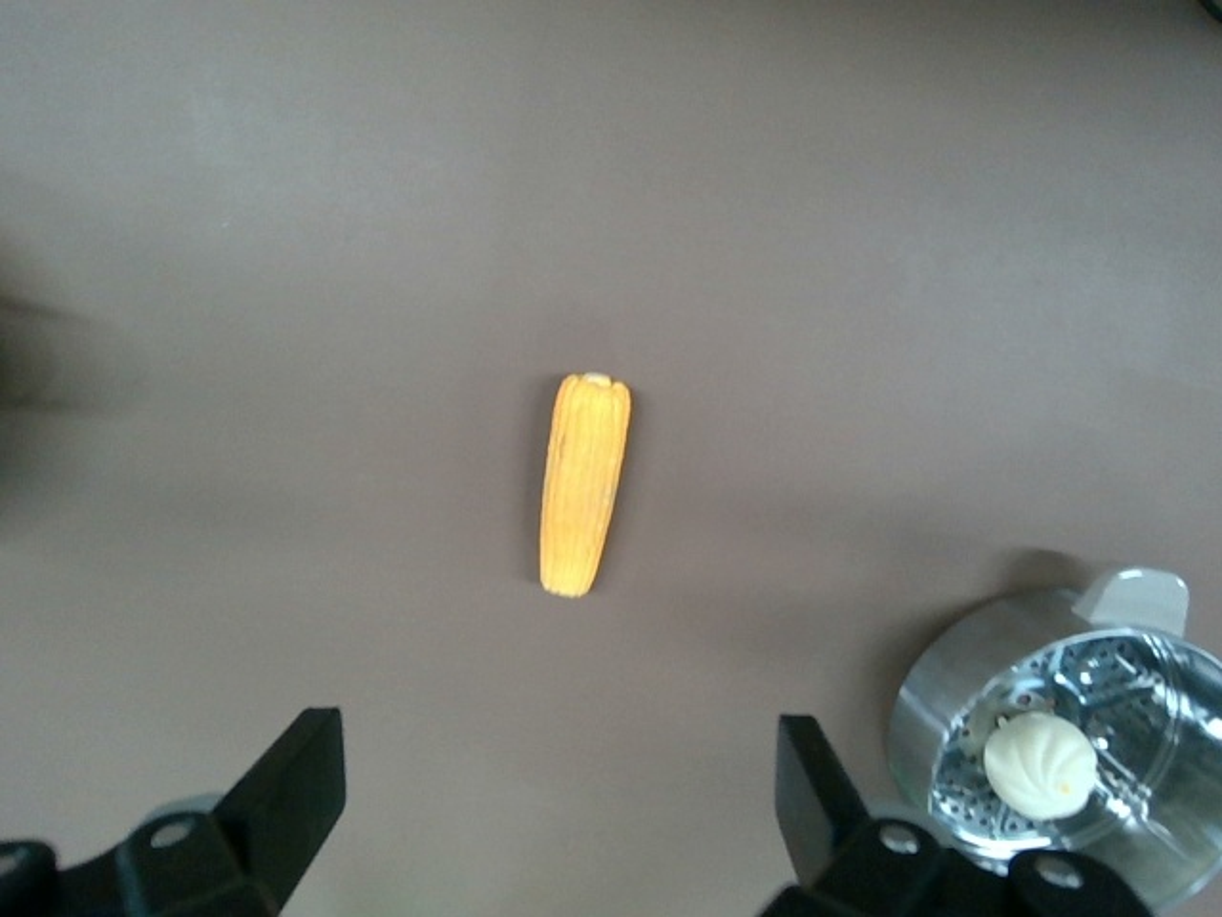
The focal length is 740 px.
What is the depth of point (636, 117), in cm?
48.7
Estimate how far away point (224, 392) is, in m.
0.518
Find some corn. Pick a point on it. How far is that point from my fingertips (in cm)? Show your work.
Where the fingertips would meet: pixel (567, 730), depth: about 16.4 cm
Corn: pixel (592, 409), depth: about 48.4 cm
Ahead = object depth - fingertip depth = 48.4 - 16.4 = 32.0 cm
Right of the fingertips: about -0.4 cm
Down from the fingertips: about -9.3 cm
Total distance = sqrt(ahead^2 + right^2 + down^2) = sqrt(32.0^2 + (-0.4)^2 + (-9.3)^2) = 33.3 cm
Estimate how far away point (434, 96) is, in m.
0.481
